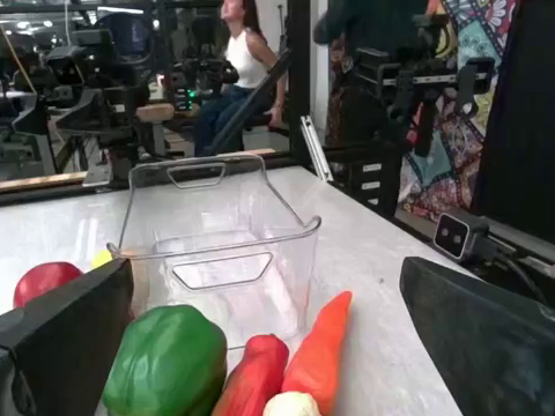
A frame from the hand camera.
end effector lateral offset to the pepper located at (167,364) (m; use signs: + is right) ... -0.051
the pepper located at (167,364) along-axis offset from the jaw tips (m) ... 0.087
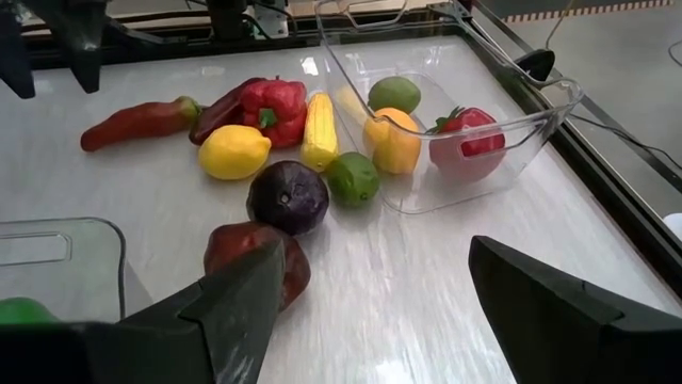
end effector lateral offset to the red apple-like fruit located at (467,139) (m; use signs: + is right) ... 0.083
the orange fruit located at (391,141) along-axis offset from the jaw tips (m) ... 0.209
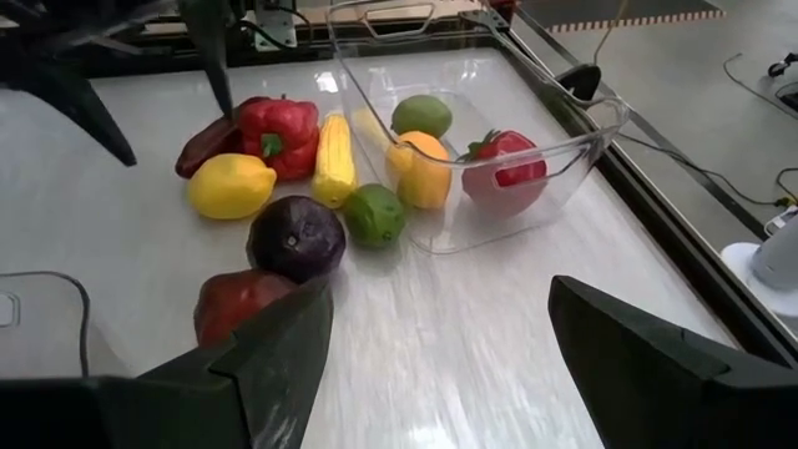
end effector lateral offset to the red tomato-like fruit located at (508,173) (m; use signs: + is right) ... 0.061
the red tomato-like fruit located at (508,173) along-axis offset from the jaw tips (m) ... 0.176
